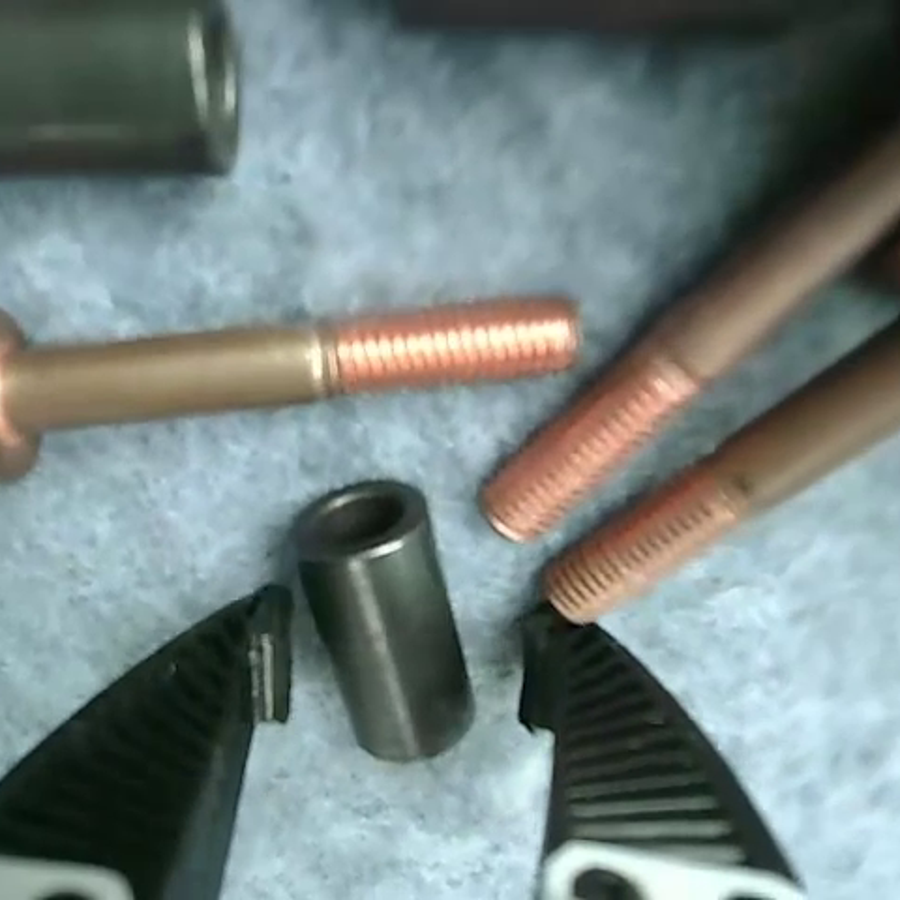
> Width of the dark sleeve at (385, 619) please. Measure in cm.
1.7 centimeters.
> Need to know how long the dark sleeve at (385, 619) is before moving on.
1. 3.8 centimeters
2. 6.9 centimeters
1
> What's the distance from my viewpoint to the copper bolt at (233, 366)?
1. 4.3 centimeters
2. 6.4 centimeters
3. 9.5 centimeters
3
